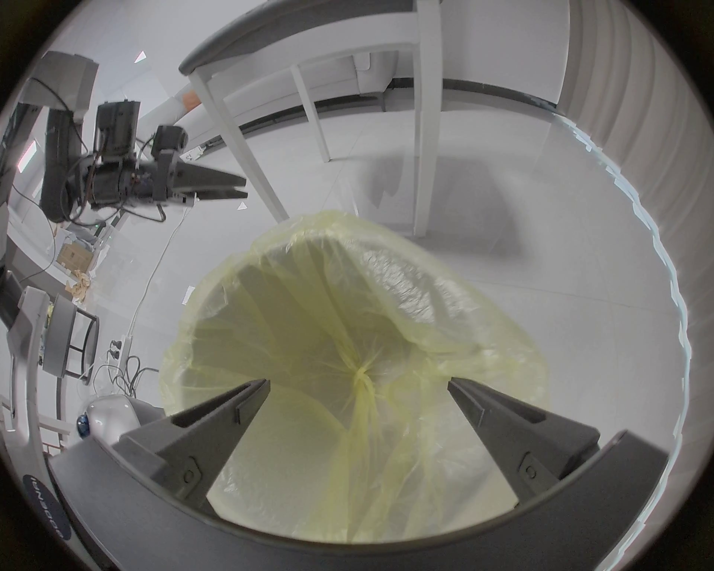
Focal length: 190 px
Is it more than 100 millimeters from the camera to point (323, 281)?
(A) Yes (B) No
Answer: (A)
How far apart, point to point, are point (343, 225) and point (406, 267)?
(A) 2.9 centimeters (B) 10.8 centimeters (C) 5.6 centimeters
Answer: (C)
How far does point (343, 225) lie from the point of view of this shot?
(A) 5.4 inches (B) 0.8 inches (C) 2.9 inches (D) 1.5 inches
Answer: (A)
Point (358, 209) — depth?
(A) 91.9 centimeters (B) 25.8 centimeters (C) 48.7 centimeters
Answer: (C)
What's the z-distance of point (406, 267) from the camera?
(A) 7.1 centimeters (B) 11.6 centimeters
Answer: (B)
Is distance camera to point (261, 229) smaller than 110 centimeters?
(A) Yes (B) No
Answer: (A)
